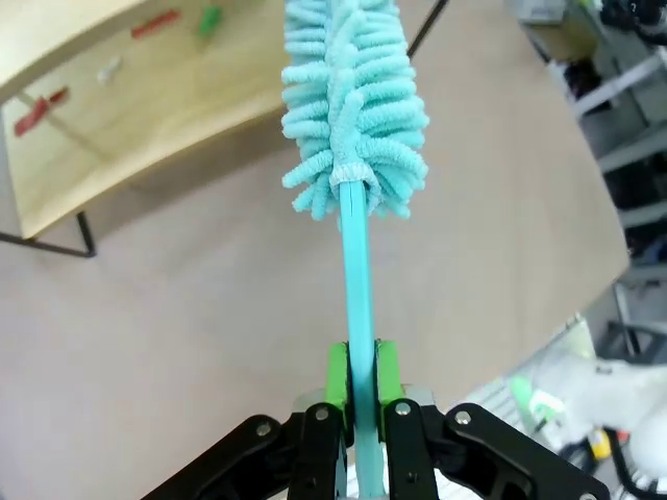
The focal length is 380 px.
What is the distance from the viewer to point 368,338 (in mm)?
131

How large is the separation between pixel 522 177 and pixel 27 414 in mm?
832

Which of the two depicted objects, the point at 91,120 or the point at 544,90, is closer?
the point at 91,120

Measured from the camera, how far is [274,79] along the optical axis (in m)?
0.32

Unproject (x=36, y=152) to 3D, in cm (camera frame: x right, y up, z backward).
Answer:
(-28.9, 10.0, -27.1)

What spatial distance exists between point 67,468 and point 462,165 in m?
0.73

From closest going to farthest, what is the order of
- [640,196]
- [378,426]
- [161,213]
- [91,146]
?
1. [378,426]
2. [91,146]
3. [161,213]
4. [640,196]

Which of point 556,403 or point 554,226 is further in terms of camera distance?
point 556,403

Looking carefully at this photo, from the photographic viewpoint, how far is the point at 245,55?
0.31m

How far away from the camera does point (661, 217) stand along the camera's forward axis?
1.23 metres

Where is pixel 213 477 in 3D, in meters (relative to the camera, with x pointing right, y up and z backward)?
(-0.032, -0.057, -0.082)

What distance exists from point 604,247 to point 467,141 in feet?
1.08

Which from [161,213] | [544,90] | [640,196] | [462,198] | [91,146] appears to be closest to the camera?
[91,146]

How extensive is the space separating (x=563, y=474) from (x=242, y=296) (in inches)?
16.46

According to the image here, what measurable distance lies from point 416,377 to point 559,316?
0.865 feet

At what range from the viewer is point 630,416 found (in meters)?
0.44

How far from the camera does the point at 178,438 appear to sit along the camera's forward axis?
0.42 meters

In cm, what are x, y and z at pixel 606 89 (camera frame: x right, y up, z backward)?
(127.9, 79.9, -135.6)

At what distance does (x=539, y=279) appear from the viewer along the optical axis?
529mm

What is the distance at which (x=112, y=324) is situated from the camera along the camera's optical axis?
41.8cm

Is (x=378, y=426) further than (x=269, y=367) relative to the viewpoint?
No

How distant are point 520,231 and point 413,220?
0.18 meters

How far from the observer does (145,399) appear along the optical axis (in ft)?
1.37
